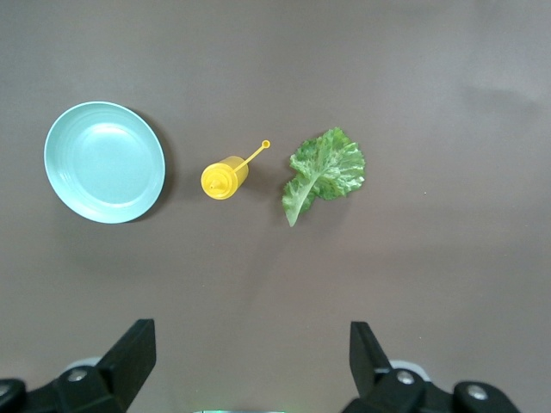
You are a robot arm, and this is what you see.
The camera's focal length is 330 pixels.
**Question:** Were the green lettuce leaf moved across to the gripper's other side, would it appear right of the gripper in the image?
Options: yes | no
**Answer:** no

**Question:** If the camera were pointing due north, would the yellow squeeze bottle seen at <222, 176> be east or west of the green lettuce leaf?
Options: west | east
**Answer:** west

